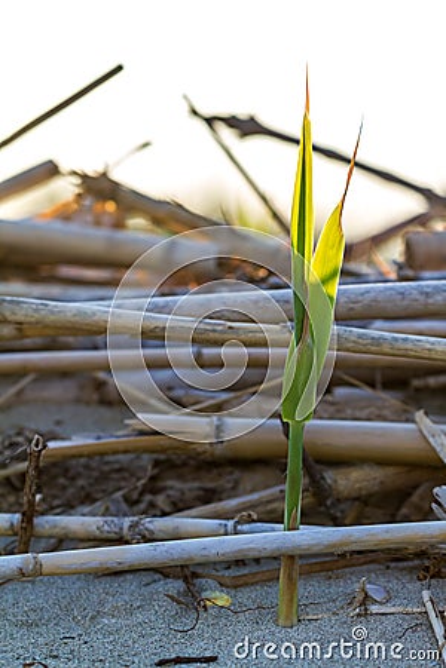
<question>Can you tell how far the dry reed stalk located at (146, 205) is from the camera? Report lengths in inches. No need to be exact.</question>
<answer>57 inches</answer>
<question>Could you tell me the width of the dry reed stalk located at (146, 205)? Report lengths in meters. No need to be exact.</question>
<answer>0.02 meters</answer>
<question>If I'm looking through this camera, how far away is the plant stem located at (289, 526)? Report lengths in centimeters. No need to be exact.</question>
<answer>90 centimeters</answer>
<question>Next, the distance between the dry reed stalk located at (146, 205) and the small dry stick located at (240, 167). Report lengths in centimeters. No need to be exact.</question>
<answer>14 centimeters</answer>
